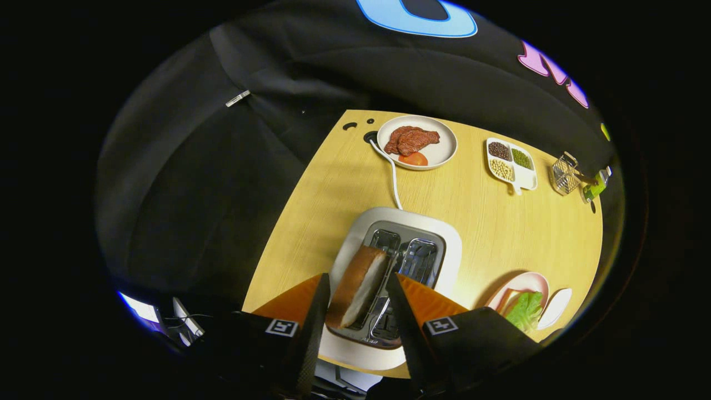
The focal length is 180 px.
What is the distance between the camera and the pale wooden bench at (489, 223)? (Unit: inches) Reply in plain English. The distance between the lens and the pale wooden bench at (489, 223) is 12.4 in.
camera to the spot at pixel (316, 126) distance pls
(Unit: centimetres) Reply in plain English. Along the camera's viewing axis, the spot at pixel (316, 126) is 72.1 cm out.
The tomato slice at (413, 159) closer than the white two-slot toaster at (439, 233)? Nope.
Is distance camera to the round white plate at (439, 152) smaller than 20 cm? Nope.
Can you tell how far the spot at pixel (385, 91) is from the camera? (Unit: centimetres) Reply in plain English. The depth of the spot at pixel (385, 91) is 47.1 cm.
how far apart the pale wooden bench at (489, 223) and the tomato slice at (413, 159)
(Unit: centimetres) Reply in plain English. Measured point to point, the pale wooden bench at (489, 223) and the tomato slice at (413, 159) are 24.0 cm apart.
